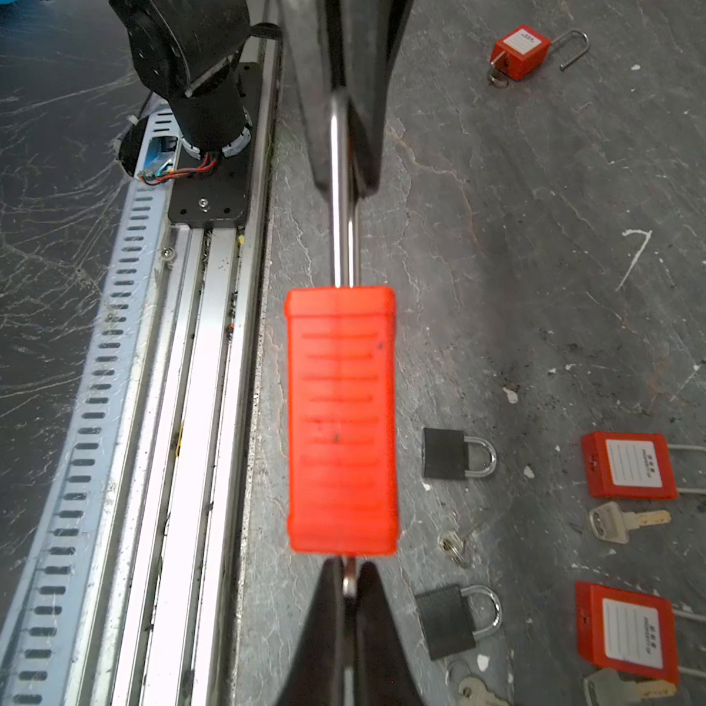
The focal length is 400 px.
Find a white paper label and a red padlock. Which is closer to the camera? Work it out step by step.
White paper label: at (630, 621), depth ~ 22.6 cm
Red padlock: at (626, 459), depth ~ 25.8 cm
Comparison: 22.6 < 25.8
Closer: white paper label
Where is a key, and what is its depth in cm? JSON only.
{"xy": [610, 523], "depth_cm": 26.1}
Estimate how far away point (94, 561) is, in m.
0.27
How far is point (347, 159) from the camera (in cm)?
8.5
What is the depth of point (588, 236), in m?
0.34
